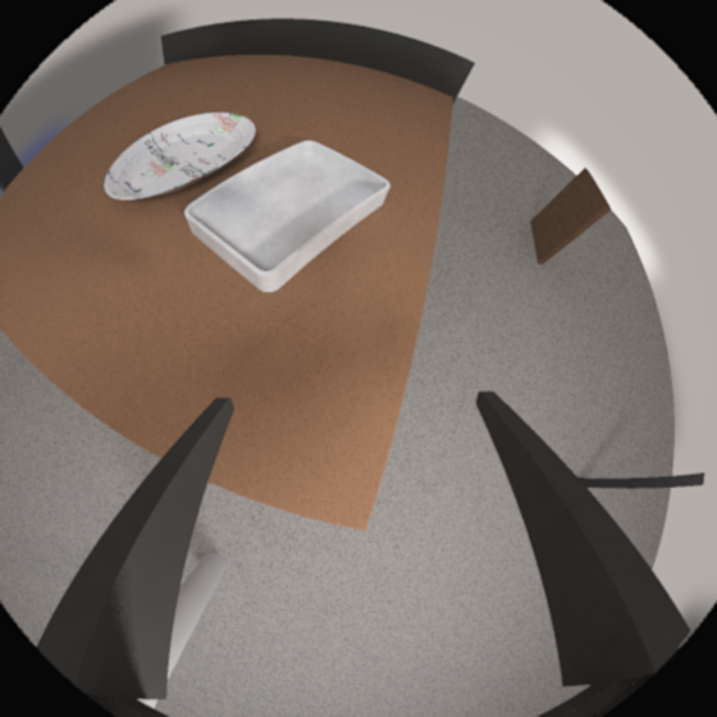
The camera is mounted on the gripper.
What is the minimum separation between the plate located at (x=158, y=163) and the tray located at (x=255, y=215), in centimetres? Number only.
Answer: 3.1
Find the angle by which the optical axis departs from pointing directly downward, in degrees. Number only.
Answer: 20
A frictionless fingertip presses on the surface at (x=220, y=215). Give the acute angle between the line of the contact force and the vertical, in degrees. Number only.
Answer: 0
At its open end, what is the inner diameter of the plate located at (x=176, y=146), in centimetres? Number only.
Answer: 21.8
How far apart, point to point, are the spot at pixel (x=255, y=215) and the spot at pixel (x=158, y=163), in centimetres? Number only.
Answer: 22.7
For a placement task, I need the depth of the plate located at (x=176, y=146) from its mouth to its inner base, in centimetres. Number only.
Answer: 2.5
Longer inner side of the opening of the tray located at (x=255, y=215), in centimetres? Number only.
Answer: 18.3
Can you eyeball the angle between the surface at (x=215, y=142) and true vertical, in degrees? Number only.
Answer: 90
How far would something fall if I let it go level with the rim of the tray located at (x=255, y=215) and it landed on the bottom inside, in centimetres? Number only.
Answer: 2.3
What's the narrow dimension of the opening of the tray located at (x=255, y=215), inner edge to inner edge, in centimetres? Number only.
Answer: 12.7
